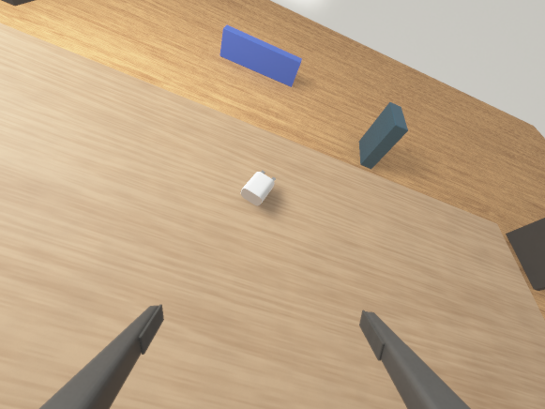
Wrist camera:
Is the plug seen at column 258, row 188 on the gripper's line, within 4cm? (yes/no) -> yes
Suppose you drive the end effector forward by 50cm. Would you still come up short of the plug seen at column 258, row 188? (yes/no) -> no
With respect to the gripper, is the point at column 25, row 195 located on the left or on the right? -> left
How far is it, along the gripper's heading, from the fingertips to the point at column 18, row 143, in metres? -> about 0.233m
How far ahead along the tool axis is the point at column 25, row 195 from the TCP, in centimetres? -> about 17.9cm
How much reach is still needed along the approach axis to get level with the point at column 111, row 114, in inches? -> about 12.8in
